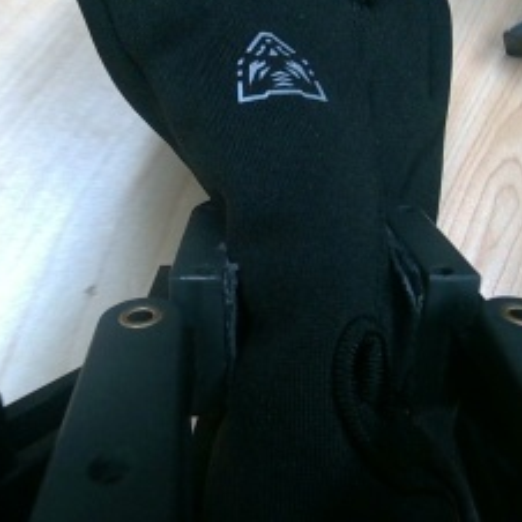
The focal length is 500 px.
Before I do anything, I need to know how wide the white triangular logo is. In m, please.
0.014 meters
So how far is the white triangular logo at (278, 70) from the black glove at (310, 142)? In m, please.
0.017 meters
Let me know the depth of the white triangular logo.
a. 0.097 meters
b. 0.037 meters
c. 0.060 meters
a. 0.097 meters
